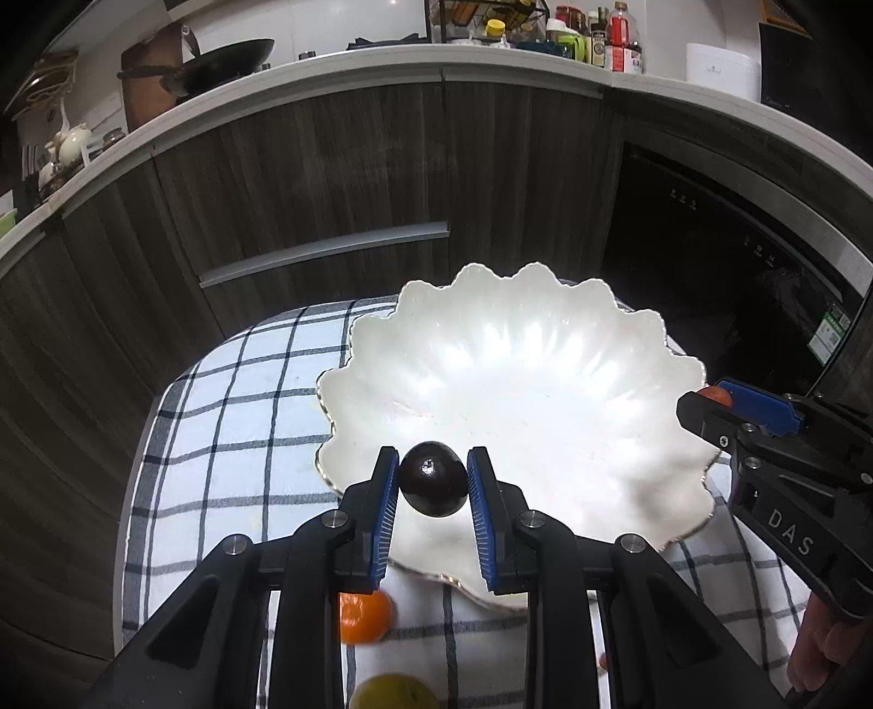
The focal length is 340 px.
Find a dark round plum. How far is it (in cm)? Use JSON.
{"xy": [433, 479], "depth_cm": 11.2}
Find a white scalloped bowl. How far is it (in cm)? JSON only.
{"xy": [523, 349], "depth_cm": 30.4}
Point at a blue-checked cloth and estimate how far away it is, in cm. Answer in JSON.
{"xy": [228, 415], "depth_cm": 27.5}
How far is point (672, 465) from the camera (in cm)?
18.8
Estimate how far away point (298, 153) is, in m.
0.49
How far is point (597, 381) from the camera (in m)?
0.27
